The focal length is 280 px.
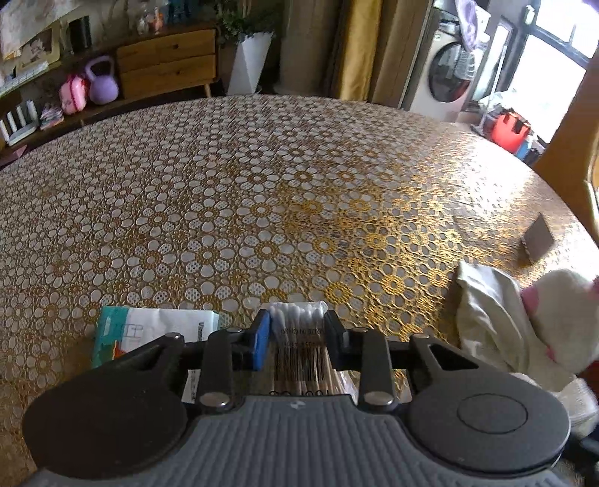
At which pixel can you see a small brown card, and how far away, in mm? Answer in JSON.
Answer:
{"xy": [537, 236], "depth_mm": 242}

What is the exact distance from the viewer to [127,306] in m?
0.176

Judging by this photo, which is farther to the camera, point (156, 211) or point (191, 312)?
point (156, 211)

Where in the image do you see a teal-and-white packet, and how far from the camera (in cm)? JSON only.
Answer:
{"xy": [150, 326], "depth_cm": 14.9}

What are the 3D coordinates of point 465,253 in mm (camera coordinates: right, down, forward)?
(169, 5, 244)

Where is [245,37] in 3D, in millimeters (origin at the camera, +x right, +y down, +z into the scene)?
(-243, -1004, 1045)

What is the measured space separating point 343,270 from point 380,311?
0.043 m

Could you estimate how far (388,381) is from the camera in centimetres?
6.3

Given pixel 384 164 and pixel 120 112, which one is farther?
pixel 120 112

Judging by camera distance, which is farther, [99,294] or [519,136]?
[519,136]

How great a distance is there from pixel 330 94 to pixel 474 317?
1441 millimetres

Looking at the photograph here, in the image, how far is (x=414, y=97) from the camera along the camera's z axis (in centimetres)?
136.9

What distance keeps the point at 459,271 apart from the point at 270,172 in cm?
20.8

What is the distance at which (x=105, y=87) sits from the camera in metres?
0.933

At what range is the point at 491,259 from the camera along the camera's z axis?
0.803 feet

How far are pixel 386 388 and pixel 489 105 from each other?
254.9 cm

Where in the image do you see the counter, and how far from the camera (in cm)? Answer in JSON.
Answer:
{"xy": [262, 187], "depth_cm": 26.5}

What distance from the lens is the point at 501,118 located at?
1570 millimetres

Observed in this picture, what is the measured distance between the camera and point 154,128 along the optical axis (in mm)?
322

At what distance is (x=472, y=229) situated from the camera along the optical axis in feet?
0.879
